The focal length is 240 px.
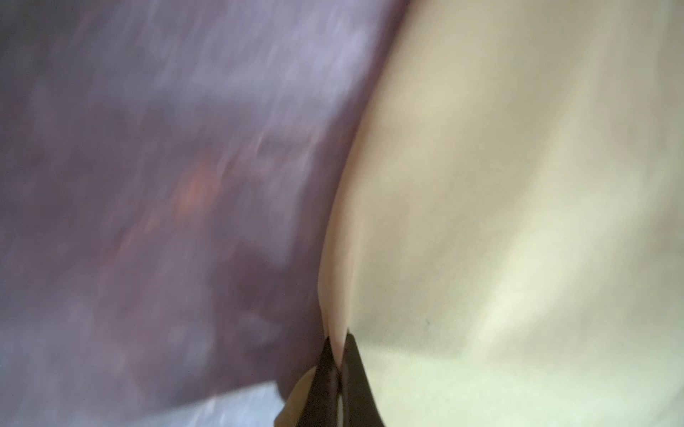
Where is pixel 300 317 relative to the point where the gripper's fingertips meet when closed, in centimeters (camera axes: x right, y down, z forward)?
(-1.5, -1.1, 0.1)

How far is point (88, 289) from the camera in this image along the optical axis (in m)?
0.077

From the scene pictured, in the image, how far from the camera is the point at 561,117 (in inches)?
3.37

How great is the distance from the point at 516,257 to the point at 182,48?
0.129 metres

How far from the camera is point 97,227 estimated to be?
7.5cm

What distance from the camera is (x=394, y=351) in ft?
0.327

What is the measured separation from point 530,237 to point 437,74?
0.210 feet

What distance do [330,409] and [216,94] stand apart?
0.091m

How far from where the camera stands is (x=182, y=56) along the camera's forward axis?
0.240 feet

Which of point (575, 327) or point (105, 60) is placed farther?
point (575, 327)

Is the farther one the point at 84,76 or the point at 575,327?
the point at 575,327

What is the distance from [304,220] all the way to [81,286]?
7.3cm

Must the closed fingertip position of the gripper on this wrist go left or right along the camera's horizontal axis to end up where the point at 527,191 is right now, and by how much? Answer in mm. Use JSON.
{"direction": "right", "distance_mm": 68}

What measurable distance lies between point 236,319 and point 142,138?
6.5 cm

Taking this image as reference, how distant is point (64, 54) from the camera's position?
0.219ft

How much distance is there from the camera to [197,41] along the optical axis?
2.89 inches

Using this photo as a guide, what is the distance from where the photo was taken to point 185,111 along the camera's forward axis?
0.076 metres

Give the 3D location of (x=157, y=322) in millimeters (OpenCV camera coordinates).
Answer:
(-63, 36, 83)

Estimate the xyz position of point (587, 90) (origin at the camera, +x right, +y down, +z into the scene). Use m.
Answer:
(0.090, -0.041, 0.087)

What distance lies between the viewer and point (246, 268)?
88 mm

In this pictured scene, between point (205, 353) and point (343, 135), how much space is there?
0.091 metres

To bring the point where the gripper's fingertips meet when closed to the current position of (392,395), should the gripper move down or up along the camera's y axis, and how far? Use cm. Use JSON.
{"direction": "down", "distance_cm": 2.2}

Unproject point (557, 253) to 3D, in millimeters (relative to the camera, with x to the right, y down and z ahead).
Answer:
(81, 14, 89)

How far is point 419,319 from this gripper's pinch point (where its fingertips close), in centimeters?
3.5
